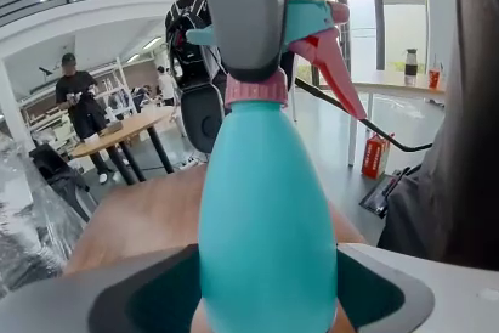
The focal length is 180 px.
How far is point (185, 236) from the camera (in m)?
0.30
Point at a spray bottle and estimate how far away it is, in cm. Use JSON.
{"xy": [267, 227], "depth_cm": 7.9}
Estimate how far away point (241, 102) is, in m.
0.10
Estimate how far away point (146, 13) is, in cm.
243.8
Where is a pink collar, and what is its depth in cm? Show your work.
Pixel: (255, 90)
Opposite edges: (226, 89), (285, 88)
Apparent size = sqrt((285 - 226)^2 + (89 - 88)^2) = 59 px
Real size ≈ 3.3 cm
Distance from the camera = focal length * real size / apparent size = 180 * 3.3 / 59 = 10.1 cm
